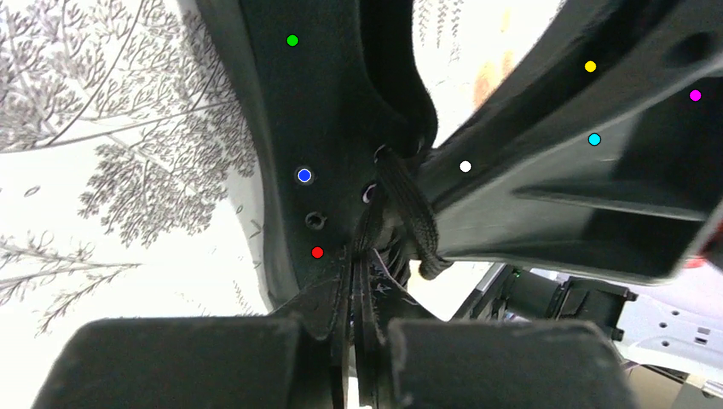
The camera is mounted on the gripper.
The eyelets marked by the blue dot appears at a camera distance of 13 cm.
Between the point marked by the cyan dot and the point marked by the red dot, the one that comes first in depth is the point marked by the cyan dot.
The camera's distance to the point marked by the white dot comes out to 10 cm.
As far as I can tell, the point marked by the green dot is 11 cm from the camera.
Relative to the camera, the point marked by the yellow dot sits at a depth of 9 cm.
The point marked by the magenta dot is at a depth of 9 cm.
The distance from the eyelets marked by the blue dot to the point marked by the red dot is 3 cm.
